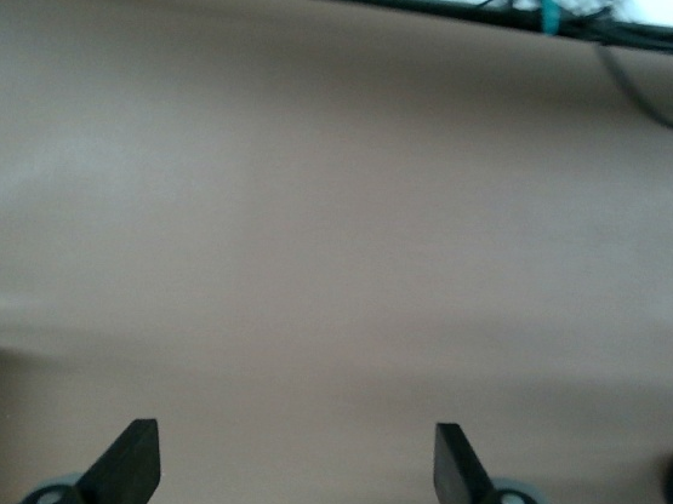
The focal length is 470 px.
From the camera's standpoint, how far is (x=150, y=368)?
491 mm

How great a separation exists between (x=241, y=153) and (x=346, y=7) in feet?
0.605

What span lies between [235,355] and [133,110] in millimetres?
275

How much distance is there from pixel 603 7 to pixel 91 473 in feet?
1.978

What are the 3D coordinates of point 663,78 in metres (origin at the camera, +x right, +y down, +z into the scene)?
(0.351, -0.187, 0.506)

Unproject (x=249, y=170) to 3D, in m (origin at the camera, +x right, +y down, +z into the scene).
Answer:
(-0.091, -0.085, 0.488)

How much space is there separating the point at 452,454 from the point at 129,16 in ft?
1.699

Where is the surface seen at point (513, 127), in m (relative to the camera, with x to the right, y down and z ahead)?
(0.188, -0.132, 0.500)

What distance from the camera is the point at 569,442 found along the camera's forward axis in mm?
518

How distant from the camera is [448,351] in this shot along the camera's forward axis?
19.94 inches

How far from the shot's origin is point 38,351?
0.485m

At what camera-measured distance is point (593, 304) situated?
0.513 metres

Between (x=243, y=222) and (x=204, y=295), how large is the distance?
8.7cm

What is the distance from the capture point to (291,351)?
498 mm

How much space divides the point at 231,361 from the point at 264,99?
0.907ft

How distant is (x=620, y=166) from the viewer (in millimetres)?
508

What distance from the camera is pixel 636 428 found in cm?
52.1

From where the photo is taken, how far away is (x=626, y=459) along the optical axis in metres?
0.522
